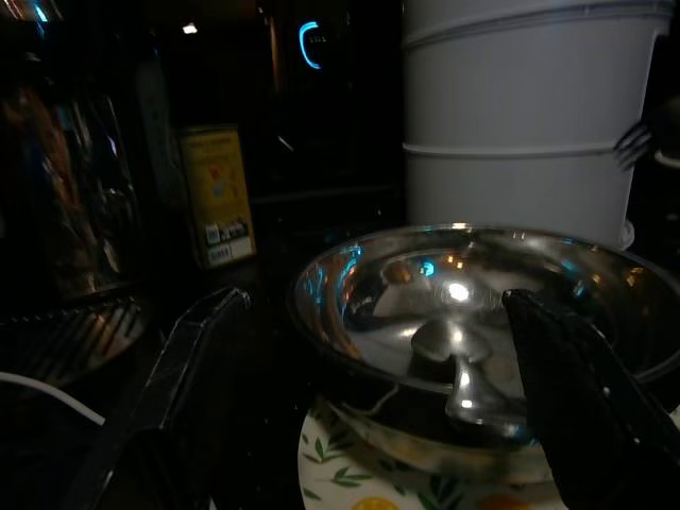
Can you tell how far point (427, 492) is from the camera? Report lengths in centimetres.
15.8 centimetres.
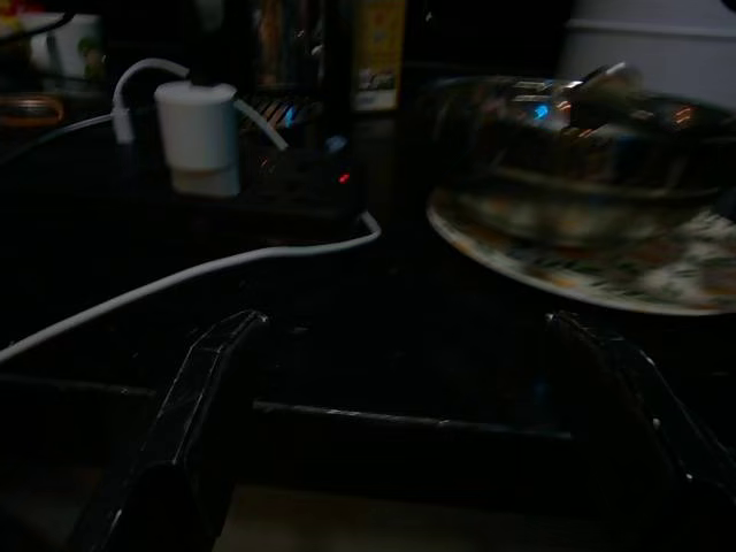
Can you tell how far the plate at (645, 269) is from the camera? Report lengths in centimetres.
24.3 centimetres.
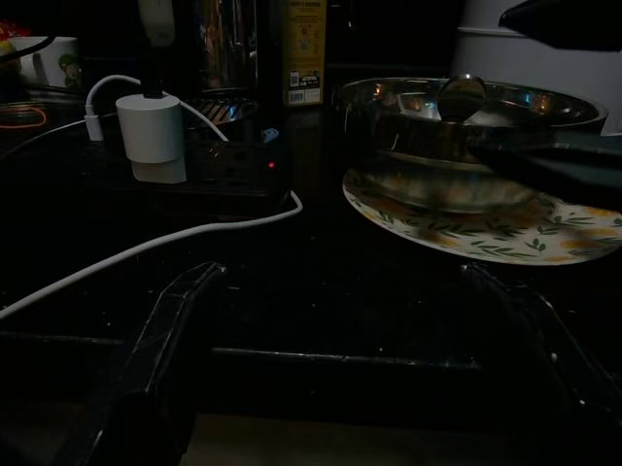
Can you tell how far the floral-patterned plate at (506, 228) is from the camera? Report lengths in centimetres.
24.3 centimetres.
